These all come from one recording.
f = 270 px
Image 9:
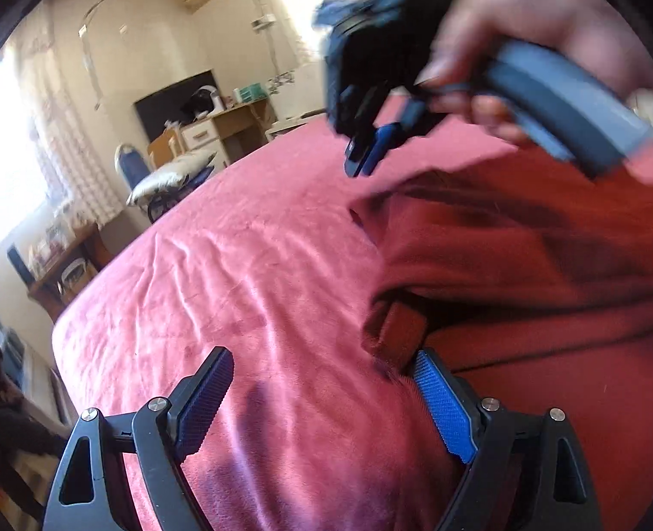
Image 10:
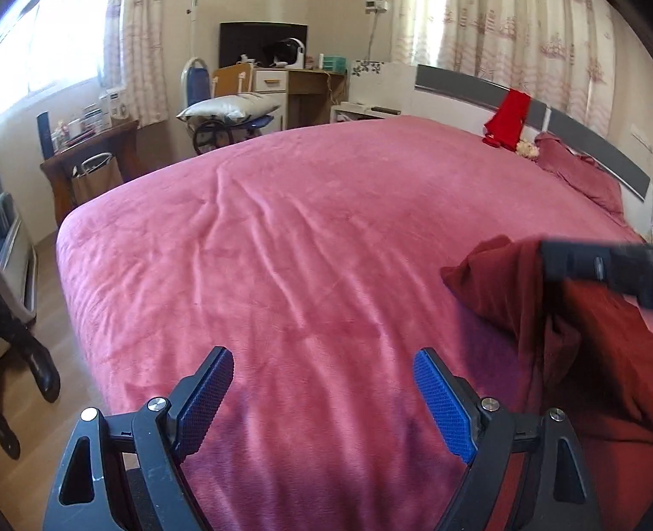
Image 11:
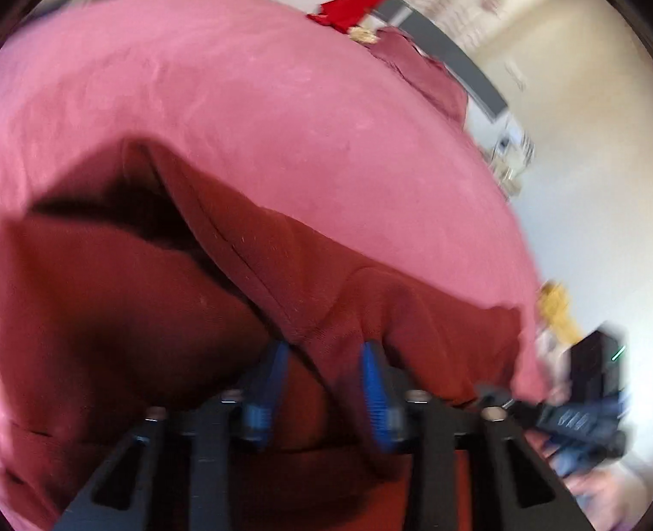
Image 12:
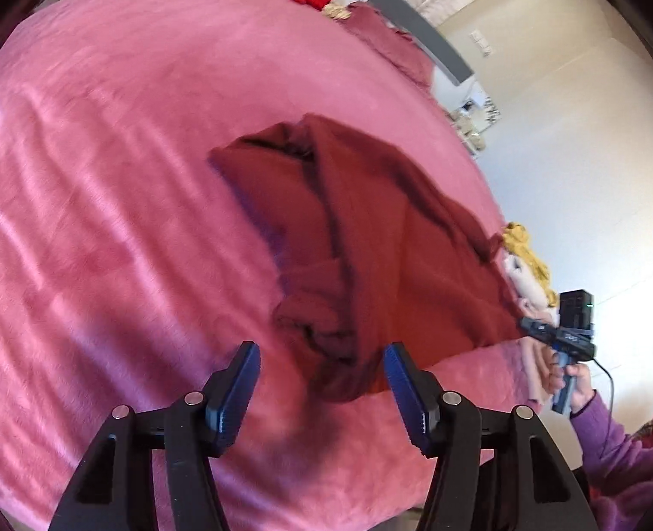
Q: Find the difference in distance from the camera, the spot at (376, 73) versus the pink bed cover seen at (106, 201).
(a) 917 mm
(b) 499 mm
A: b
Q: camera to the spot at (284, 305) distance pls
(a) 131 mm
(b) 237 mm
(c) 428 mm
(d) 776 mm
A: a
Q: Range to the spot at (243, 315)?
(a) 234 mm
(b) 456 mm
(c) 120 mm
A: c
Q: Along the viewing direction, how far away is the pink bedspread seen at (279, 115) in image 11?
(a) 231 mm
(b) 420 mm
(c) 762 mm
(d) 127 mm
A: a
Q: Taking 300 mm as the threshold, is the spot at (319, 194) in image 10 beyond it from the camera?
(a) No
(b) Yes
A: b
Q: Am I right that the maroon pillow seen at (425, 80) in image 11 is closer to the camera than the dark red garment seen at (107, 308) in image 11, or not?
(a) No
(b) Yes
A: a
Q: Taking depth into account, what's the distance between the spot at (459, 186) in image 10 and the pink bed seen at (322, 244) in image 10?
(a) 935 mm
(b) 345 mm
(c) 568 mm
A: b
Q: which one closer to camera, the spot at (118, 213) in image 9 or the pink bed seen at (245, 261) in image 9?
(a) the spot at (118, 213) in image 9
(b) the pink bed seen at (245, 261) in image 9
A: b
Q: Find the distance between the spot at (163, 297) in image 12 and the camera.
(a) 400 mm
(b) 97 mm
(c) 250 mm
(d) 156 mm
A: b
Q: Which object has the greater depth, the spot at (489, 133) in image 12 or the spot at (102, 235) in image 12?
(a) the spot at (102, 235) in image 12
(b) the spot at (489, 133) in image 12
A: b
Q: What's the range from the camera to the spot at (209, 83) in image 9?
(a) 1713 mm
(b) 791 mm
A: a
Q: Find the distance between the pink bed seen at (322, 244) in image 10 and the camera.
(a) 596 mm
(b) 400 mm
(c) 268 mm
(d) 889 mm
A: c
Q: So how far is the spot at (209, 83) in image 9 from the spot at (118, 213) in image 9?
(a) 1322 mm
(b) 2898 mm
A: a
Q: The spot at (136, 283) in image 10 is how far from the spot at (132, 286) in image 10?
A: 5 mm
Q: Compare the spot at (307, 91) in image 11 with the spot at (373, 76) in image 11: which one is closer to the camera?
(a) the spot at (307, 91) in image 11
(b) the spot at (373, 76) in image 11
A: a
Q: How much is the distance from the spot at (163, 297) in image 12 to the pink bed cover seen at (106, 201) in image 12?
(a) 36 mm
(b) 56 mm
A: b
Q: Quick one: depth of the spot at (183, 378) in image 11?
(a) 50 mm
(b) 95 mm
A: b
